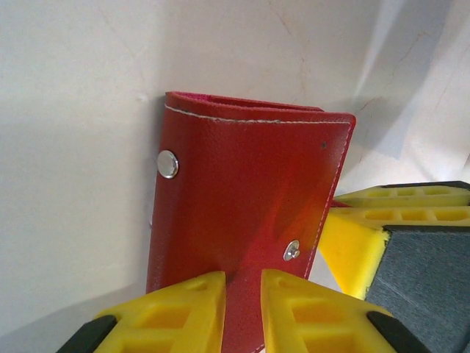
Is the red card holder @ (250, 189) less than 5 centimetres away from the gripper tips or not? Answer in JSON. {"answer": true}
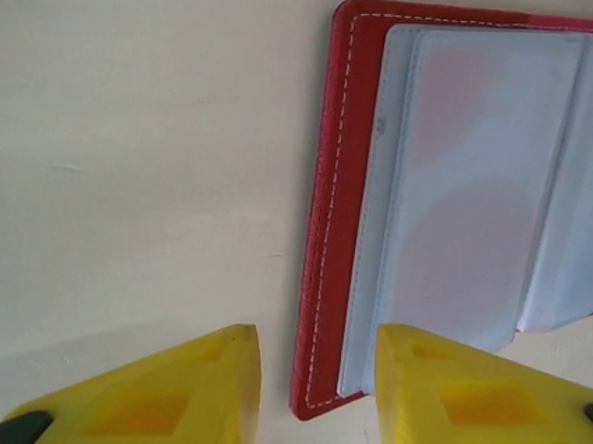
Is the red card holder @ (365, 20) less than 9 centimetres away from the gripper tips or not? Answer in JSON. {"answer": true}
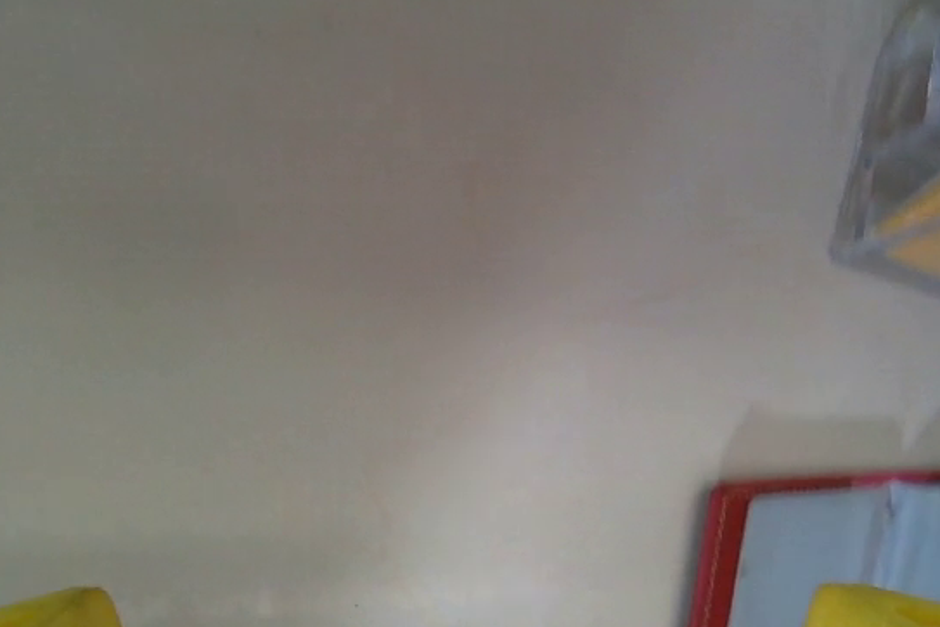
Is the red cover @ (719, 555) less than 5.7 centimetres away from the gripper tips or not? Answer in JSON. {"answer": false}
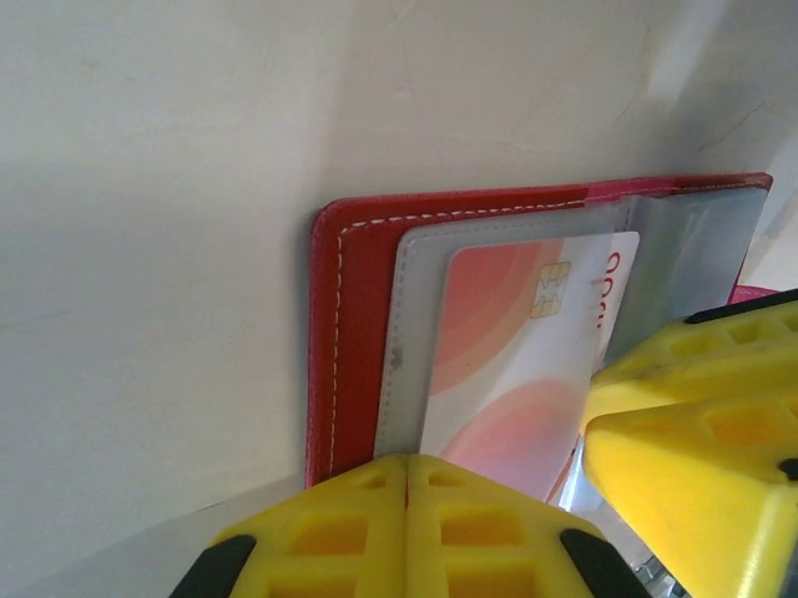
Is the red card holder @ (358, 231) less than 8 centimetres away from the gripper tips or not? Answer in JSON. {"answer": true}
